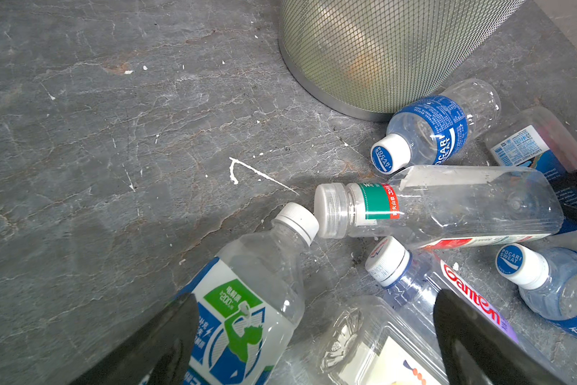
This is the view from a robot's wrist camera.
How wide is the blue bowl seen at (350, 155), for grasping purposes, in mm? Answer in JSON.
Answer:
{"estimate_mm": null}
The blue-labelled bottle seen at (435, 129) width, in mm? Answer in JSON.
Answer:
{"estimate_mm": 59}
